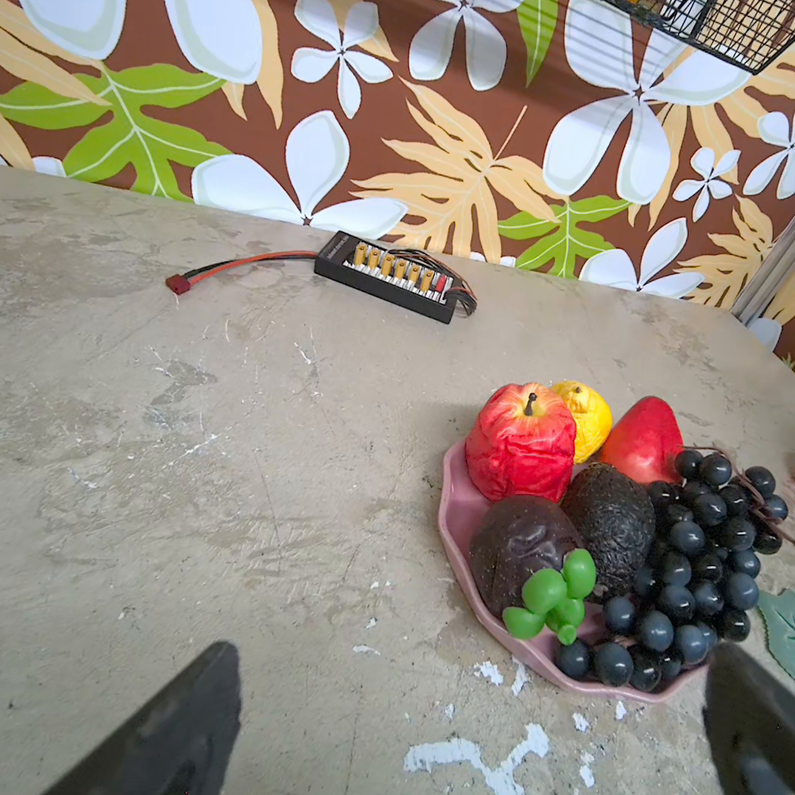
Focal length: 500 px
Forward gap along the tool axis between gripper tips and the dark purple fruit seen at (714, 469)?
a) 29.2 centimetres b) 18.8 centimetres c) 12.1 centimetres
b) 18.8 centimetres
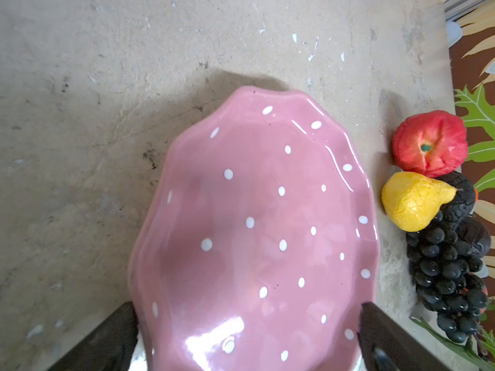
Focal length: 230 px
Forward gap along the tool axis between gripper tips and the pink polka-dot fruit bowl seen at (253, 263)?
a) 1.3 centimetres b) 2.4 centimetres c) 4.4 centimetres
c) 4.4 centimetres
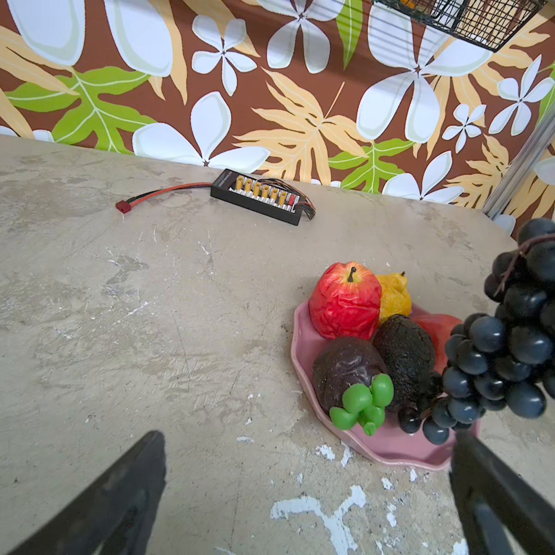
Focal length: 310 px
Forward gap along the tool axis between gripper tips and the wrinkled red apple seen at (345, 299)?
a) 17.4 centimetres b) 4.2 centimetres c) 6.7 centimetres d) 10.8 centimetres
a) 17.4 centimetres
